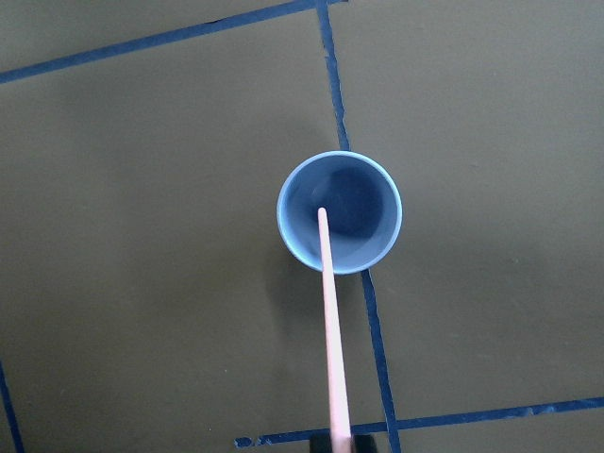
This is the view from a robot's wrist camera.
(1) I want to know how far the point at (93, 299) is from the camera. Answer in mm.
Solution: 436 millimeters
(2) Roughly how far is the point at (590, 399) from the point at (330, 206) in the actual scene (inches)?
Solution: 11.6 inches
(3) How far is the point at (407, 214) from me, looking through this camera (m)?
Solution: 0.391 meters
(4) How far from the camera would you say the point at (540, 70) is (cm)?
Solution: 36.4 centimeters
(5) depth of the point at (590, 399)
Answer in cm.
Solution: 39.3 centimeters
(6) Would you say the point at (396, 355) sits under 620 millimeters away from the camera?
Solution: yes
